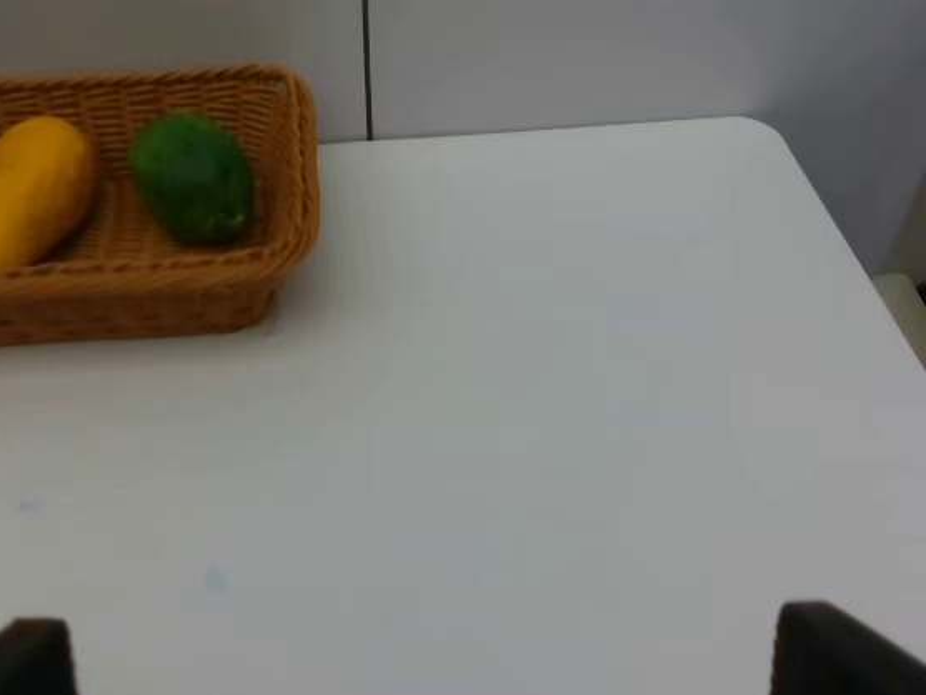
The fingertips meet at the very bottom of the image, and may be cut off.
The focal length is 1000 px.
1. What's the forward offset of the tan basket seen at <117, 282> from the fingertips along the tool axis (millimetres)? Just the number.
376
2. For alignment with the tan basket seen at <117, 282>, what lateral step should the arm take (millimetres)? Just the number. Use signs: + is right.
-136
